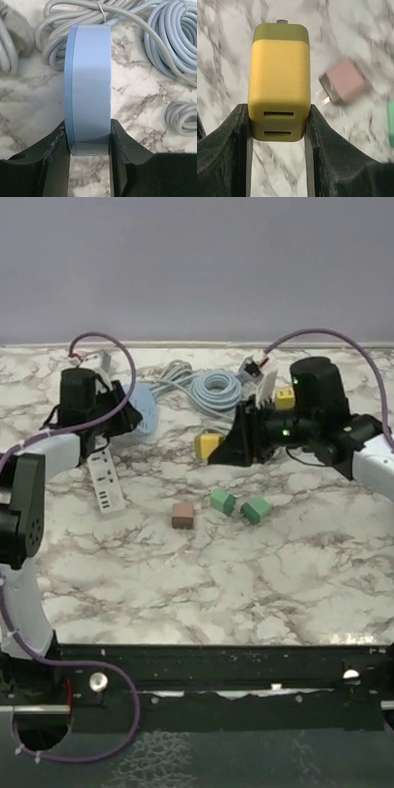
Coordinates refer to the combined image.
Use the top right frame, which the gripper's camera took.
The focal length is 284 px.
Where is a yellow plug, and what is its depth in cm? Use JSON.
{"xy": [279, 81], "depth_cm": 11.9}
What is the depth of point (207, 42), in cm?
50.1
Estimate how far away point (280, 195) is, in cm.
37.1
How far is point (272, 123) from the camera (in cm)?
12.3
